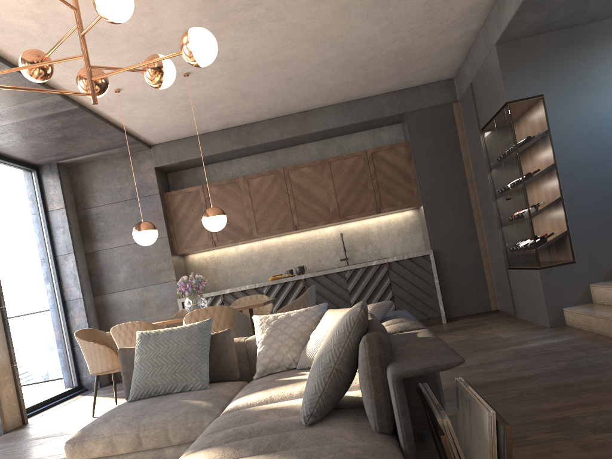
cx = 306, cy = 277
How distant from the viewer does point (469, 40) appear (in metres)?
5.62

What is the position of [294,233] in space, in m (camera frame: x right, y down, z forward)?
(-0.16, -0.63, 7.45)

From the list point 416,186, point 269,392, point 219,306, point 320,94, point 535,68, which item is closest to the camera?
point 269,392

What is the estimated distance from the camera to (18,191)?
6.46 m

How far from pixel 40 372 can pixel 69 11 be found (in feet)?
13.7

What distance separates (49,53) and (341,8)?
2.40m

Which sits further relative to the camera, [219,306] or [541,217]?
[541,217]

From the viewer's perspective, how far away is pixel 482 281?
6.74m

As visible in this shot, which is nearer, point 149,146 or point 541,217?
point 541,217

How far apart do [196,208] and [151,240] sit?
87.2 inches

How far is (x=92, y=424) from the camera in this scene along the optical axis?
2.85 m

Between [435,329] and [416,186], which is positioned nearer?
[435,329]

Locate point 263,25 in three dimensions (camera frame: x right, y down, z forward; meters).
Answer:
(-0.36, -2.11, 4.41)

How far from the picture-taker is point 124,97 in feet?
17.6

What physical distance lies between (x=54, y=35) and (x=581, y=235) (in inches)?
190

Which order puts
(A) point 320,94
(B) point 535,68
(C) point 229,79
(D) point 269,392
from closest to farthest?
1. (D) point 269,392
2. (B) point 535,68
3. (C) point 229,79
4. (A) point 320,94

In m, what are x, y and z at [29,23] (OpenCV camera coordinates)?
(-1.95, -1.80, 3.73)

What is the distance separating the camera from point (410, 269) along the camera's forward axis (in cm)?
676

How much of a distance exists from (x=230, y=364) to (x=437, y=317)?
13.1 feet

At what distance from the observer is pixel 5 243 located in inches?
237

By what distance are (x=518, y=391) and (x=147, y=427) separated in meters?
2.16

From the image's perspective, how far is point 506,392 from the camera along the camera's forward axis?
10.6 feet

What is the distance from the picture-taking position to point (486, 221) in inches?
254
